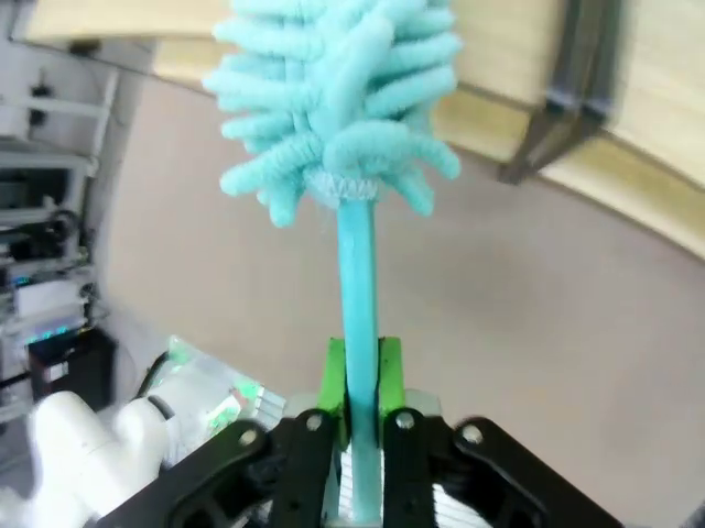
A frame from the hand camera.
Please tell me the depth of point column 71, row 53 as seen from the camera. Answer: 69.5 inches
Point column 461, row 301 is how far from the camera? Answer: 19.0 inches
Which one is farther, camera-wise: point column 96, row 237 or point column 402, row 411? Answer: point column 96, row 237
